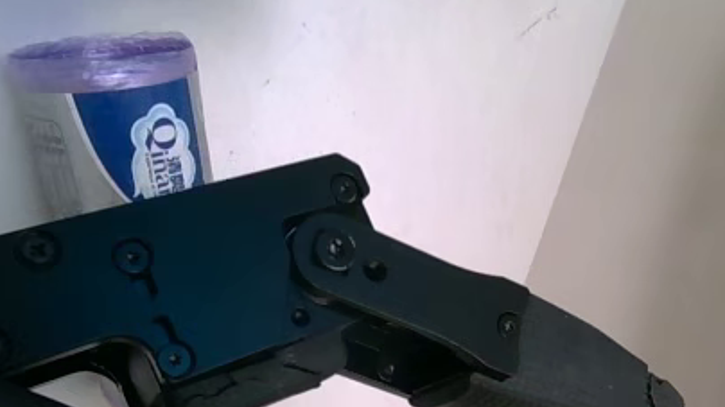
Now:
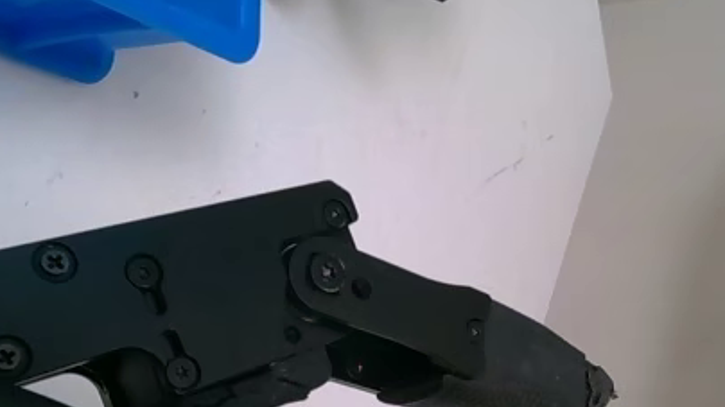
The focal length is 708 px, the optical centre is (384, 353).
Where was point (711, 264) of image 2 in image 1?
out of view
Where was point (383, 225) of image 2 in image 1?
[419, 97]
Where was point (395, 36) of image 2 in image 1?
out of view
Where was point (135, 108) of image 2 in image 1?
out of view
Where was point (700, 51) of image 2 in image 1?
out of view
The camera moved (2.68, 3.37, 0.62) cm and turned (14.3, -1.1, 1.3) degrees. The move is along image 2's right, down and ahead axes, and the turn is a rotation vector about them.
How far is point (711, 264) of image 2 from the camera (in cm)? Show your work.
Same point in image 1: out of view, so can't triangulate
Depth by eye: about 92.6 cm
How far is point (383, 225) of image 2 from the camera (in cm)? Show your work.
Same point in image 1: (419, 97)
Lens distortion: small
With the camera's turn undone = (419, 97) rotated by (-14.3, 1.1, -1.3) degrees = (427, 283)
Disparity in y = 283 - 225 = 58 px
Pixels from centre = 283 - 353 = -70 px
Depth = (focal length * move down - pixels from centre * move ahead) / disparity = (708 * 3.37 - (-70) * 0.62) / 58 = (2385.96 - (-43.4)) / 58 = 2429.36 / 58 = 41.9 cm
